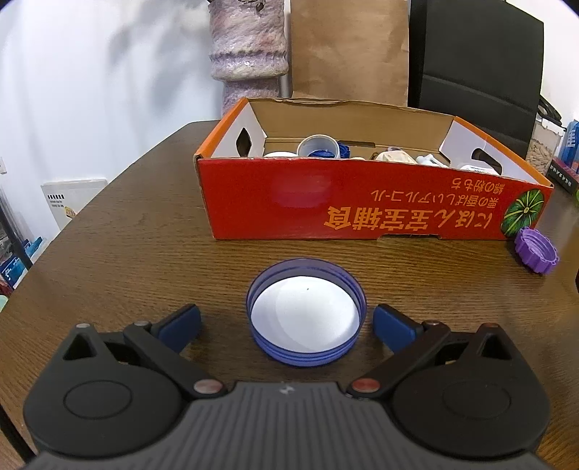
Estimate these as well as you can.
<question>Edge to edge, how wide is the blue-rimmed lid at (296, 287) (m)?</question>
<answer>About 0.068 metres across.</answer>
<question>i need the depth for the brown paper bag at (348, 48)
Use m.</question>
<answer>Its depth is about 0.359 metres.</answer>
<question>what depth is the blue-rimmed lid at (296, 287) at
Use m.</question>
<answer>About 0.170 metres.</answer>
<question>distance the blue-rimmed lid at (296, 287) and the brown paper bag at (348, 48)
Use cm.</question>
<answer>It comes to 41.1 centimetres.</answer>
